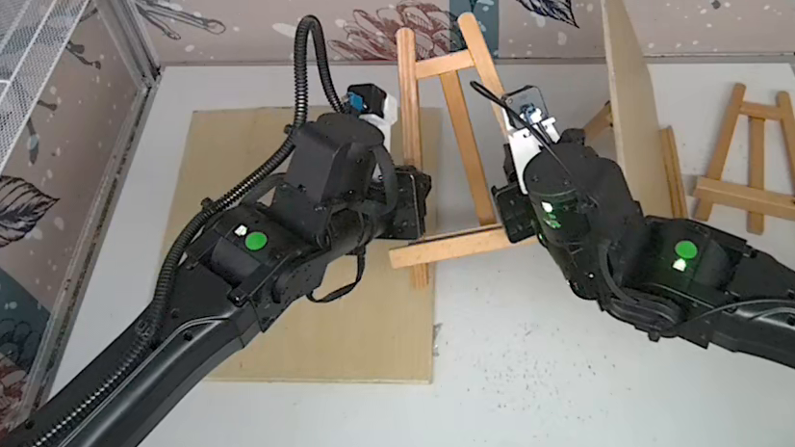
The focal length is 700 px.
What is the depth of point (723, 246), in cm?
51.4
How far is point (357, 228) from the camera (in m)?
0.597
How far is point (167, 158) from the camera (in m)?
1.113
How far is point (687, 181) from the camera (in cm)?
101.8
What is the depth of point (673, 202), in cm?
98.2
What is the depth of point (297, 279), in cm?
51.2
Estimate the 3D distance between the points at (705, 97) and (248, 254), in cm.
88.2
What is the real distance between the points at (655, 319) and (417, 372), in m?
0.455
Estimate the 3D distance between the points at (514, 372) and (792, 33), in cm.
77.5
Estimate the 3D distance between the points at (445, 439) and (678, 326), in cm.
44.3
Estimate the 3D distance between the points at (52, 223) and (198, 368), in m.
0.655
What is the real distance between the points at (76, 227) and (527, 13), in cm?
80.0
